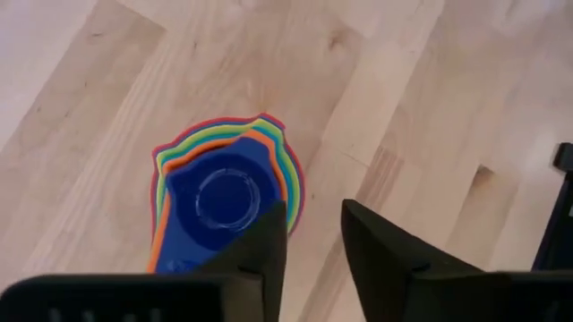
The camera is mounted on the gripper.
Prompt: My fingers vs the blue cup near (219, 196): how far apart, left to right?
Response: 47 mm left

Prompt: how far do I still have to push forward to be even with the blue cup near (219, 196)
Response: 44 mm

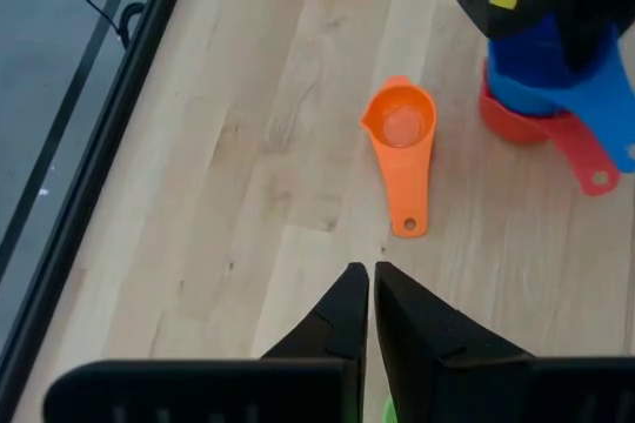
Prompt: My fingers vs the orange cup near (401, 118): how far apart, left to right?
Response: 47 mm right

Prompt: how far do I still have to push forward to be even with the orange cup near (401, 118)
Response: 265 mm

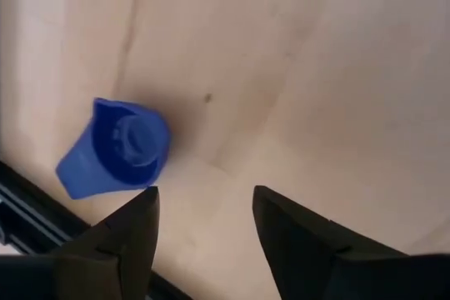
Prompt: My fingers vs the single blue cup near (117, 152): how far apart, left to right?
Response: 57 mm left

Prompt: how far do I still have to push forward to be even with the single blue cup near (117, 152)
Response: 75 mm

